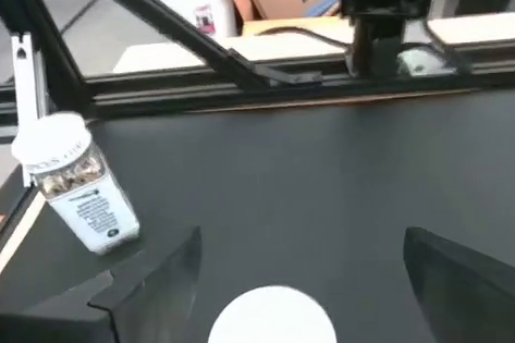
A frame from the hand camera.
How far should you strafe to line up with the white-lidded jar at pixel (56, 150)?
Looks like 5.8 inches to the left.
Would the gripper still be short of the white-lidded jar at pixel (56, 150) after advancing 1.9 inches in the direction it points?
Yes.
